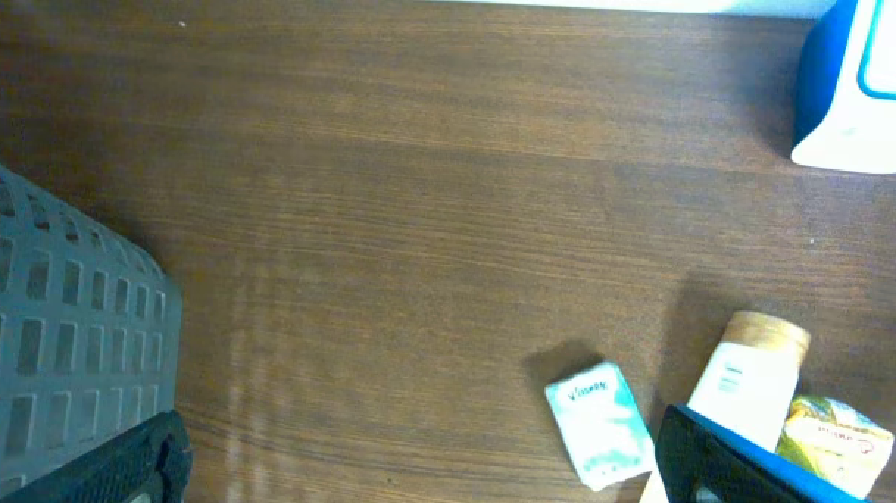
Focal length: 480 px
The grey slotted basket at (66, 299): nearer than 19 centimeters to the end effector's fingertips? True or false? False
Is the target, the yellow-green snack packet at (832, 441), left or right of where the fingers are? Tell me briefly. I'd say right.
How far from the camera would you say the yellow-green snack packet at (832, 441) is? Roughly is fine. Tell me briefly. Its depth is about 31 centimeters.
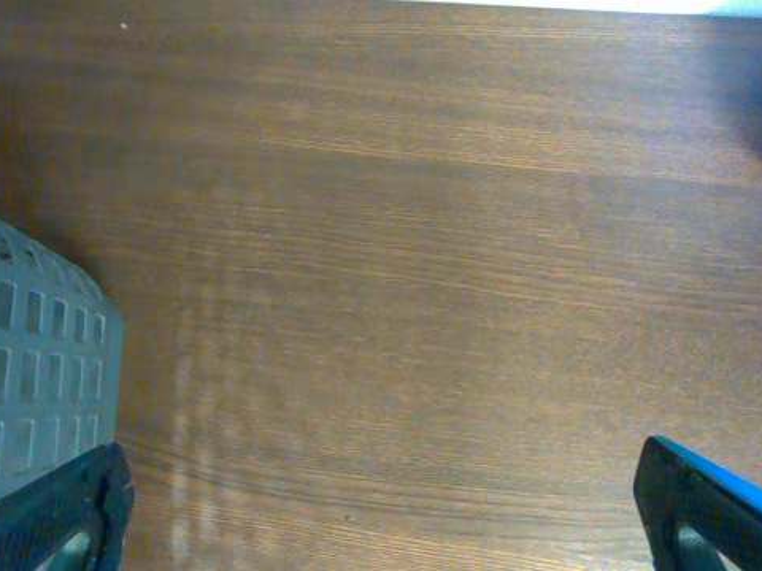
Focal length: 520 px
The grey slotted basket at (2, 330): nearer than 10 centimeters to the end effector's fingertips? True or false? False
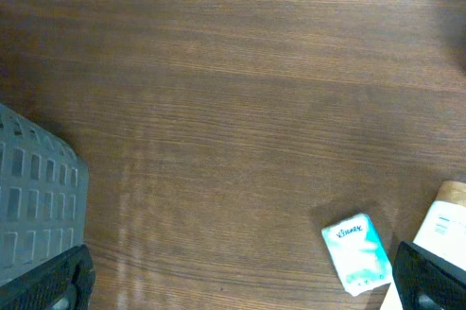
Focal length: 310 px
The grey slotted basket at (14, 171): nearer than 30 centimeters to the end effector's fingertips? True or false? True
